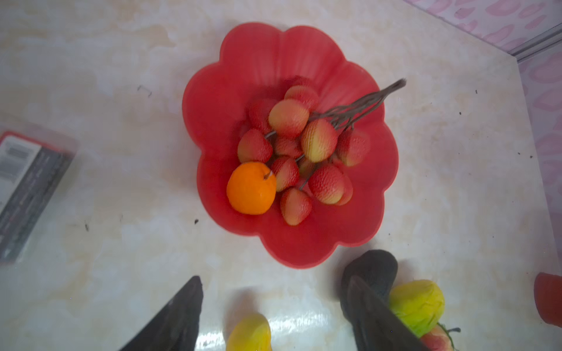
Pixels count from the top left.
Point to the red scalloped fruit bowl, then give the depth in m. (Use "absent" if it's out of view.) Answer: (273,60), 0.238 m
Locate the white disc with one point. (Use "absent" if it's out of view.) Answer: absent
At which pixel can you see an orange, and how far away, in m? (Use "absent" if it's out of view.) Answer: (251,189), 0.182 m
